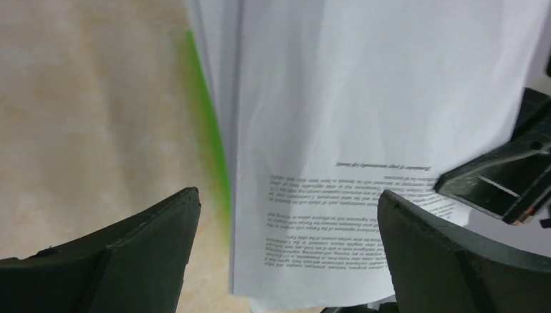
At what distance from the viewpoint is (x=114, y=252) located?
0.08 m

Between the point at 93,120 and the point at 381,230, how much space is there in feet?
0.96

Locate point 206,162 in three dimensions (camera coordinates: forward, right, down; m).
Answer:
(0.420, -0.092, 0.008)

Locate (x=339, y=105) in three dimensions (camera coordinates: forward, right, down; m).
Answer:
(0.197, 0.041, -0.032)

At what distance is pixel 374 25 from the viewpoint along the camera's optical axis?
0.600 ft

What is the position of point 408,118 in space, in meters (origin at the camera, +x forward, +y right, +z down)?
(0.204, 0.089, -0.025)

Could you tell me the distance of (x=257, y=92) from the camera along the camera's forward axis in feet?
0.64

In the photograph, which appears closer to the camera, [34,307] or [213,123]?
[34,307]

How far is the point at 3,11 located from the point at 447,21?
1.112 feet

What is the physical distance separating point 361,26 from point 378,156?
0.09 m

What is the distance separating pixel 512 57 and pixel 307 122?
14.5 centimetres

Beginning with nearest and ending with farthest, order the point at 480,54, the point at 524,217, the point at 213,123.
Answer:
the point at 480,54
the point at 524,217
the point at 213,123

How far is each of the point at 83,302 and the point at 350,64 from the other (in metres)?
0.17

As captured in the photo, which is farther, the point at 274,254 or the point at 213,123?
the point at 213,123

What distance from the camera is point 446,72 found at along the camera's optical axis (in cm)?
19.5

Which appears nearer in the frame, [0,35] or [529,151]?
[529,151]

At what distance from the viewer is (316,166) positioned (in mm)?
210

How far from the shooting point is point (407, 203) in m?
0.12

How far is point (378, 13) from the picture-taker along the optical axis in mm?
181

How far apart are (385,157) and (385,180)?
0.02m

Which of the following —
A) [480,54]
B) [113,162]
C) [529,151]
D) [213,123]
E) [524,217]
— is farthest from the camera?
[213,123]

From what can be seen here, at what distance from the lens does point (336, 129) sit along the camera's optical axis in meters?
0.20

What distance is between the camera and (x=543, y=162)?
228mm
